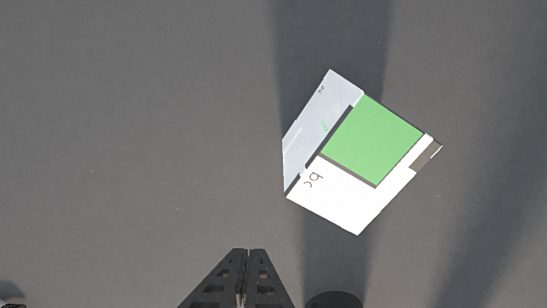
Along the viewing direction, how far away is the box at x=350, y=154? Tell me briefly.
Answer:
The box at x=350, y=154 sits about 12.6 centimeters away.
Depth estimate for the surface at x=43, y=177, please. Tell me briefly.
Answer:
23.0 centimeters or so.
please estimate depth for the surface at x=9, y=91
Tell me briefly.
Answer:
Approximately 20.0 centimeters.
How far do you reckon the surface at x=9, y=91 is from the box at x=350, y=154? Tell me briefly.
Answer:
~25.1 centimeters
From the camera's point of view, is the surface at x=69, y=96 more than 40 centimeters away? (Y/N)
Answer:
N
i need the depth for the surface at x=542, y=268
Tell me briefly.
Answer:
I'd say 26.4 centimeters.
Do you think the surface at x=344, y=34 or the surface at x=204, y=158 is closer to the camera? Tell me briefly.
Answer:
The surface at x=344, y=34 sits closer.
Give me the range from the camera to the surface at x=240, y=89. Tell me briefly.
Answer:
Approximately 19.7 centimeters.
